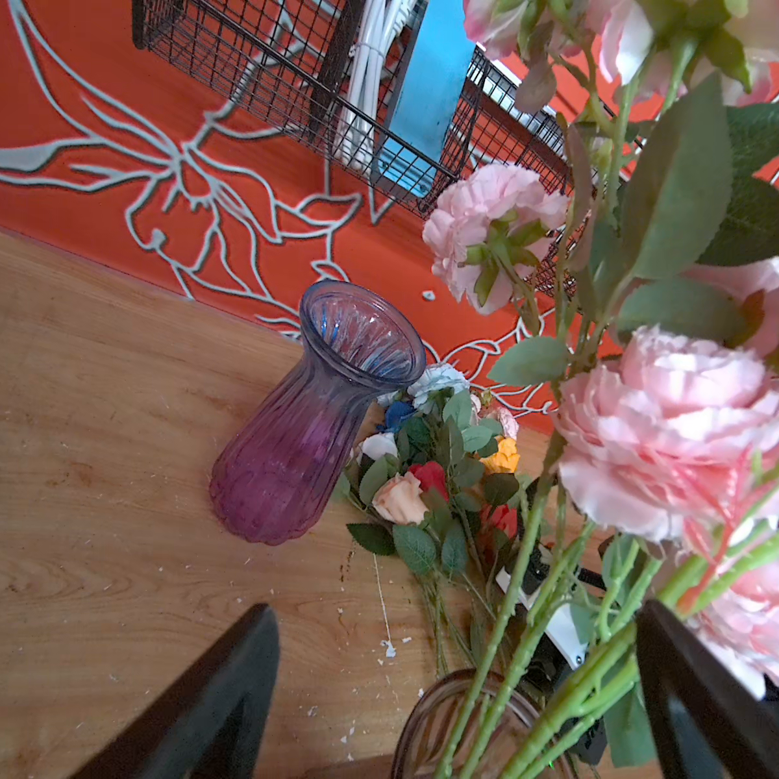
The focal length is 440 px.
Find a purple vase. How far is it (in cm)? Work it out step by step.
Location: (277, 466)
Opposite edges: (253, 541), (381, 298)
Span in the image = √((381 - 253)² + (541 - 298)²) = 275 px
Actual span ≈ 23.1 cm
Depth = focal length × actual span / span in the image = 440 × 23.1 / 275 = 37.0 cm
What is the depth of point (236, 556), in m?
0.379
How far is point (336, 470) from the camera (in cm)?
37.5
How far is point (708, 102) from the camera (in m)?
0.120
